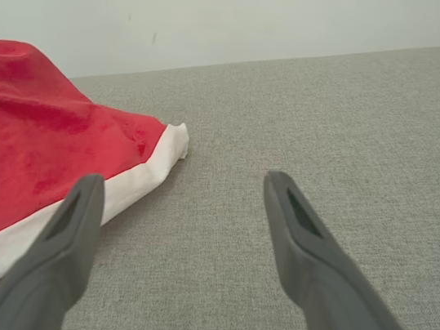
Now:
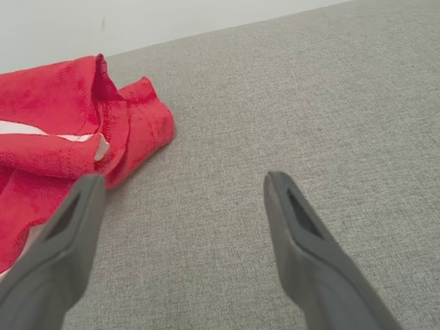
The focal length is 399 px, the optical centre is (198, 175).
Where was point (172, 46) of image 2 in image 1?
[224, 71]
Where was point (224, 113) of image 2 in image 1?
[271, 148]
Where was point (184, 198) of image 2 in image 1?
[225, 229]
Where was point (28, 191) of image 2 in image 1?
hidden
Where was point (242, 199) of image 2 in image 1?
hidden
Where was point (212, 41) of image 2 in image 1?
[264, 72]
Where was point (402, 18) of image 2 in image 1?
out of view
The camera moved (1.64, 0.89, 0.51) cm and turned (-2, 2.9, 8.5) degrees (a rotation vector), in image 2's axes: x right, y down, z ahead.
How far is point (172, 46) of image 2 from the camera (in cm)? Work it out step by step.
Match in image 1: (224, 71)
Lens distortion: small
Corrected for the turn = (224, 71) rotated by (2, -2.9, -8.5) degrees = (187, 55)
Shift in x = 187 - 172 = 15 px
Pixels from centre = 187 - 198 = -11 px
Depth = (focal length * move right - pixels from centre * move ahead) / shift = (399 * 1.64 - (-11) * 0.51) / 15 = (654.36 - (-5.61)) / 15 = 659.97 / 15 = 44.0 cm
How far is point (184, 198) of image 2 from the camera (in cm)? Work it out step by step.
Match in image 1: (225, 229)
Lens distortion: small
Corrected for the turn = (225, 229) rotated by (2, -2.9, -8.5) degrees = (211, 212)
Shift in x = 211 - 184 = 27 px
Pixels from centre = 211 - 198 = 13 px
Depth = (focal length * move right - pixels from centre * move ahead) / shift = (399 * 1.64 - 13 * 0.51) / 27 = (654.36 - 6.63) / 27 = 647.73 / 27 = 24.0 cm
